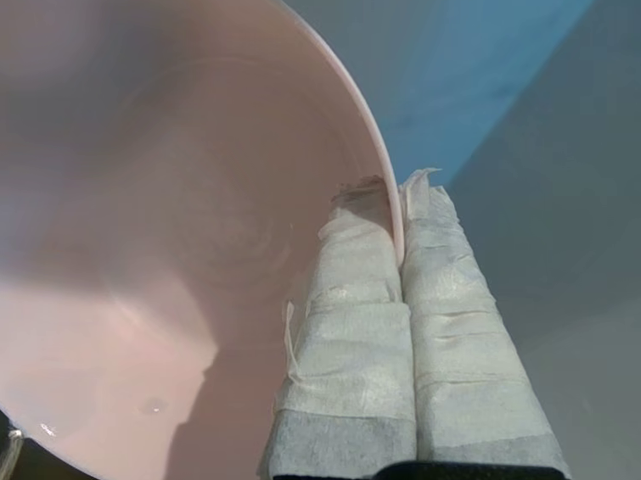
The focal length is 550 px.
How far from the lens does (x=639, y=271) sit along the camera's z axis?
12.91 inches

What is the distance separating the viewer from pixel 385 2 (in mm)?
331

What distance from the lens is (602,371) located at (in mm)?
341

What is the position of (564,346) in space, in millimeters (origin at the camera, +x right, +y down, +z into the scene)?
(167, 73, 370)

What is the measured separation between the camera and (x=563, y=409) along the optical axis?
0.36 m

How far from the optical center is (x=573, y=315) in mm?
368

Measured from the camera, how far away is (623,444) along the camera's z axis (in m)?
0.33

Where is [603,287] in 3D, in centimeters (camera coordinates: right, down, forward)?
(18.3, 3.1, 34.8)

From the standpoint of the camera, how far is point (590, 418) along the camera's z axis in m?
0.34

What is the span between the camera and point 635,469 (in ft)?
1.05
